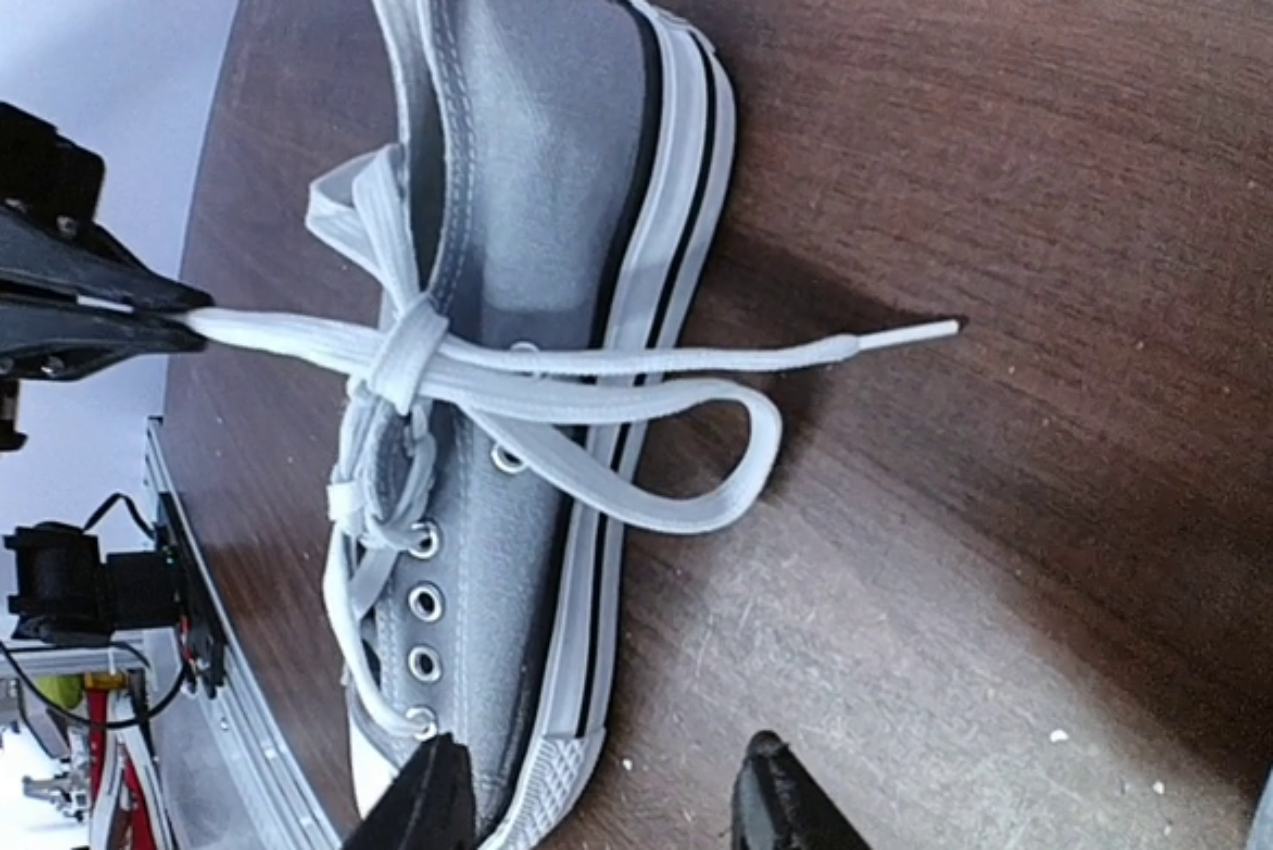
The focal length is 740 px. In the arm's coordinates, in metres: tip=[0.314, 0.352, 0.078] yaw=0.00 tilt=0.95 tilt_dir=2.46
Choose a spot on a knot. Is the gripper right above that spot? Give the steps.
Knot: pixel (416, 335)
Where the gripper would land: (830, 670)
Gap right in the picture ≈ -0.042 m
Gap up in the picture ≈ 0.066 m
Picture right, in the arm's axes = (cos(yaw), sin(yaw)) = (cos(0.00), sin(0.00)) = (1.000, 0.000)
Picture up, in the arm's axes = (-sin(yaw), cos(yaw)) = (0.000, 1.000)
Move = gap right × picture right + gap up × picture up = -0.042 × (1.000, 0.000) + 0.066 × (0.000, 1.000) = (-0.042, 0.066) m
Goal = tip + move = (0.314, 0.352) + (-0.042, 0.066) = (0.272, 0.418) m
Distance to move = √((-0.042)² + 0.066²) = 0.078 m
Lined up (within 0.02 m)? 0.078 ≥ 0.02, so no
